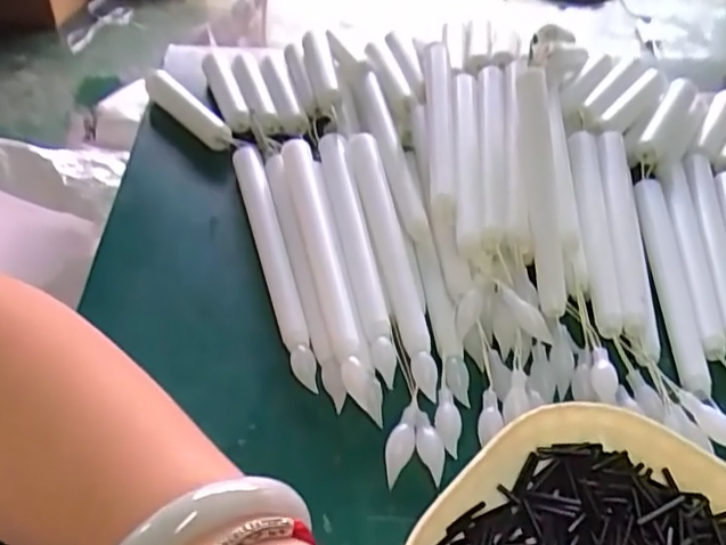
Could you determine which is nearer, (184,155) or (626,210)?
(626,210)

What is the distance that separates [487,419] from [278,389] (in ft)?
0.297

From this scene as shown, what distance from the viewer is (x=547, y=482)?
10.03 inches

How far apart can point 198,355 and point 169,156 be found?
163 mm

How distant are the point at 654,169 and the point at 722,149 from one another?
2.07 inches

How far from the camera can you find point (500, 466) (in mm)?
252

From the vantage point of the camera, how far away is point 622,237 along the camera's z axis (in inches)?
13.55

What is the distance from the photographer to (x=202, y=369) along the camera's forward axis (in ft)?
1.013

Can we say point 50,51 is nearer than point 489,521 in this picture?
No

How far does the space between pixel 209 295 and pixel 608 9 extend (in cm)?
254.1

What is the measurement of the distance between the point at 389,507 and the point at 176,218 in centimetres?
21.0

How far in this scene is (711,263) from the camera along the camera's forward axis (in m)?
0.347

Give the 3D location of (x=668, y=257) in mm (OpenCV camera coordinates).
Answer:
(160, -8, 348)

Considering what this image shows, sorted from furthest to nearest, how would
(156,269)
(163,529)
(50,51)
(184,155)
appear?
(50,51), (184,155), (156,269), (163,529)

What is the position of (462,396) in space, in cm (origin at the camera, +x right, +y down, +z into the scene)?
(4.3, 5.4, 28.8)

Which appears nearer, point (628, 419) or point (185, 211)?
point (628, 419)

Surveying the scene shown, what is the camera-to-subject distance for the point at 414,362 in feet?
0.940

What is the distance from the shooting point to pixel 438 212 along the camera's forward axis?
33.5 cm

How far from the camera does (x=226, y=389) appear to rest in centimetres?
29.9

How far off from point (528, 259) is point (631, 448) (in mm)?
106

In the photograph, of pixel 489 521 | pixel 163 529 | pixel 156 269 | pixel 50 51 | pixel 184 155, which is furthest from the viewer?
pixel 50 51

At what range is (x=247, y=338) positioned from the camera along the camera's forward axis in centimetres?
31.7

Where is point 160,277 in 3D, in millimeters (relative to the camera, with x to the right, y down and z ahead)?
(-107, 3, 350)
